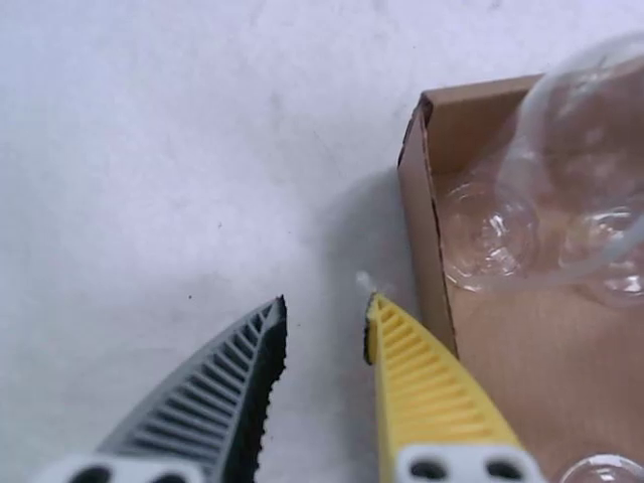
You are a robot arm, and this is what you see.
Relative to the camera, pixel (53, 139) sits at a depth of 15.8 cm.
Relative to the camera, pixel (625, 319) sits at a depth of 14.6 cm.
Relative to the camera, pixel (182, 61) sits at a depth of 16.2 cm.
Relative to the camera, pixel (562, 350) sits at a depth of 14.5 cm.
